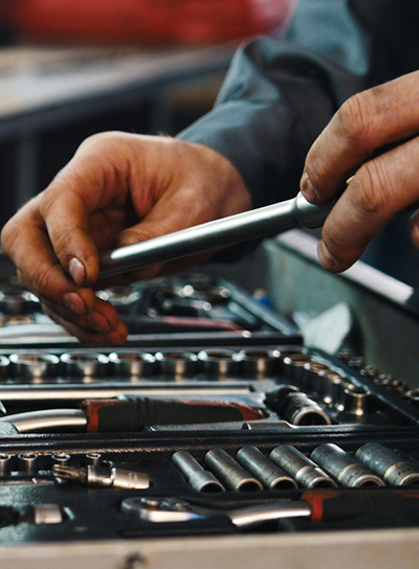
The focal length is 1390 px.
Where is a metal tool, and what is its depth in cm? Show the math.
Pixel: (216, 235)
Edges: (101, 265), (331, 204)
Span in pixels = √((331 − 101)² + (265 − 204)²) = 238 px
Real span ≈ 13.0 cm
Depth = focal length × real span ÷ span in pixels = 1390 × 13.0 ÷ 238 = 75.9 cm
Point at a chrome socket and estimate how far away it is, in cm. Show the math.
Pixel: (345, 467)
Edges: (314, 450), (382, 485)
Span in pixels = √((382 − 314)² + (485 − 450)²) = 76 px
Real span ≈ 3.8 cm
Depth = focal length × real span ÷ span in pixels = 1390 × 3.8 ÷ 76 = 69.5 cm
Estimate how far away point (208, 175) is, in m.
0.958
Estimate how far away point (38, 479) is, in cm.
65.5
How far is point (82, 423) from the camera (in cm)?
75.3
